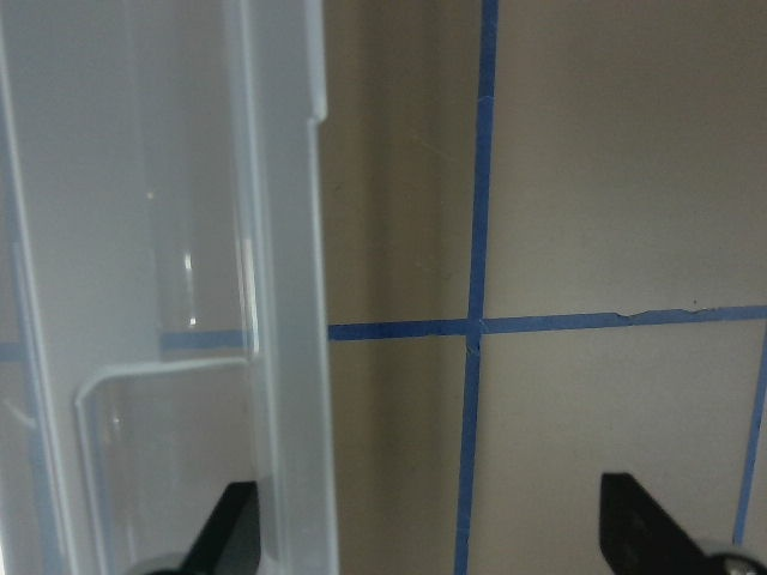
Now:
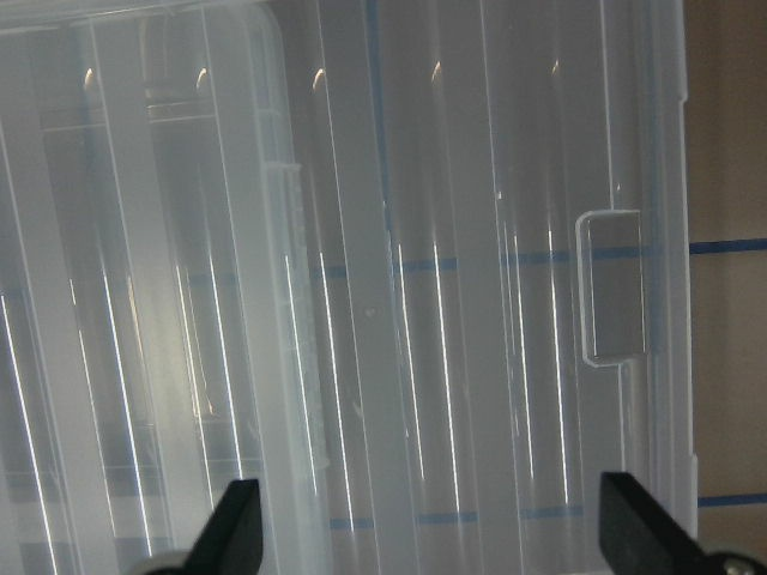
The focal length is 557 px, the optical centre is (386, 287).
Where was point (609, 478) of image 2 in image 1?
on the gripper
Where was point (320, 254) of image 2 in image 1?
out of view
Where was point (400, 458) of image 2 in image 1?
out of view
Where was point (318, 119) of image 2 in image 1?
out of view
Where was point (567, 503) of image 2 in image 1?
out of view
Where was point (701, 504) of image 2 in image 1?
out of view
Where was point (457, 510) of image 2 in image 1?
out of view
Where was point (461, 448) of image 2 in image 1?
out of view
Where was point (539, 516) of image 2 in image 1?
out of view
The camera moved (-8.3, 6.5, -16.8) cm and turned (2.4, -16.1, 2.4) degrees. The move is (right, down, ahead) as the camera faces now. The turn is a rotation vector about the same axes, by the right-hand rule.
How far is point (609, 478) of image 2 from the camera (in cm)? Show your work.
In image 1: it moves with the camera, so can't triangulate
Depth by eye ≈ 14.0 cm
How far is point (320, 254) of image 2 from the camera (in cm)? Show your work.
In image 1: out of view, so can't triangulate
Depth by eye ≈ 48.3 cm
